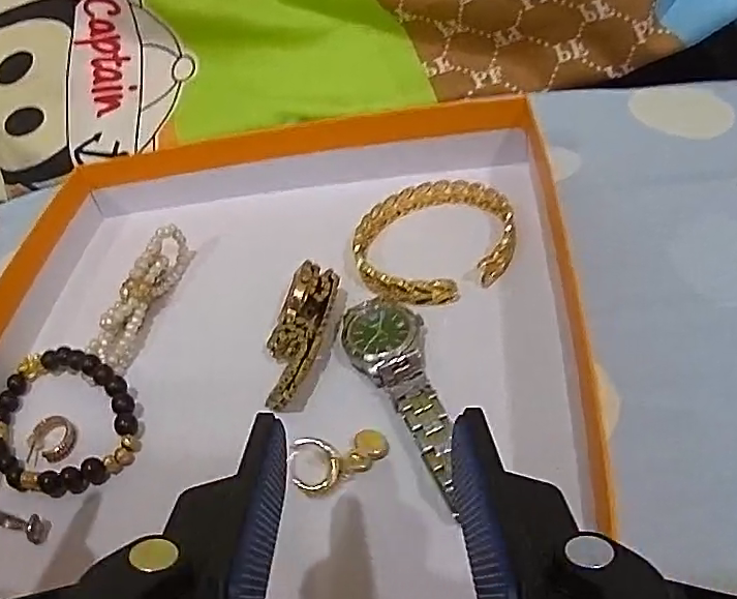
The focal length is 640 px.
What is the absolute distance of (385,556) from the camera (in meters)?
0.155

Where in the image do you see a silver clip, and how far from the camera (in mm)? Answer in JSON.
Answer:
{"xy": [29, 526], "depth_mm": 175}

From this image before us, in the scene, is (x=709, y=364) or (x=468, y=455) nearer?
(x=468, y=455)

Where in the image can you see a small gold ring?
(52, 440)

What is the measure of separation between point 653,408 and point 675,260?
6.2 centimetres

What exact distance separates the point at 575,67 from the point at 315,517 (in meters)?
0.271

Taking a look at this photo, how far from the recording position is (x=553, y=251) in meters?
0.196

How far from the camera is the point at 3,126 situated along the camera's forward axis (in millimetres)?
353

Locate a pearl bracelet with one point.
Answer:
(148, 285)

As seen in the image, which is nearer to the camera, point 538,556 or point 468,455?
point 538,556

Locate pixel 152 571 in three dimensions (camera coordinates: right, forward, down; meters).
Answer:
(-0.028, 0.076, 0.036)

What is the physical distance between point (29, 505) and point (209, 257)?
121 mm

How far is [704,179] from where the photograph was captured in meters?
0.227

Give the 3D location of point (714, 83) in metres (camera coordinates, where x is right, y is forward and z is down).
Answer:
(0.178, 0.281, -0.109)

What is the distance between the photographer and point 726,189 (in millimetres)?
220

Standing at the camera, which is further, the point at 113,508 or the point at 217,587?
the point at 113,508

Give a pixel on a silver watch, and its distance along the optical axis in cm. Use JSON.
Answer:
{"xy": [396, 362], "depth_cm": 18.9}

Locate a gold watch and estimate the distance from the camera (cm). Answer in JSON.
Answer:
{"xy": [308, 326], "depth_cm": 20.5}

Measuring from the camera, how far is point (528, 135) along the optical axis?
23.8 cm

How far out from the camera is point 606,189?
0.772 ft

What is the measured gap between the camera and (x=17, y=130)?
0.355 meters

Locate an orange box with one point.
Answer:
[582,305]

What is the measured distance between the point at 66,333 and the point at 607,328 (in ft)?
0.666
